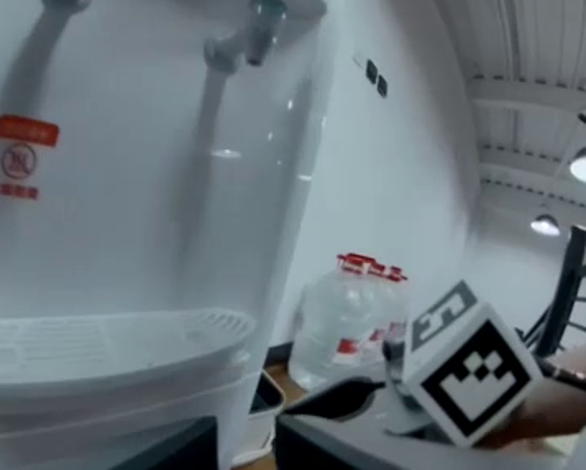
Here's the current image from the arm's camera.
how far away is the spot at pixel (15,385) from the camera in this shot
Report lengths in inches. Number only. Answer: 1.7
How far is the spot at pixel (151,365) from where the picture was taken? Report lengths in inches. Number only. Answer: 3.6
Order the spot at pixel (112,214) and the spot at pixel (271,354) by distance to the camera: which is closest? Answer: spot at pixel (112,214)
